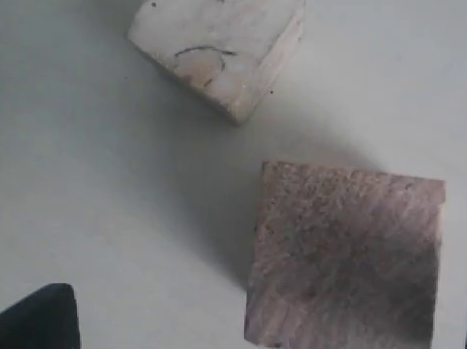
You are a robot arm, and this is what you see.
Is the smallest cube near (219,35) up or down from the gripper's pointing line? up
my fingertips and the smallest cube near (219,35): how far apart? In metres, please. around 0.083m
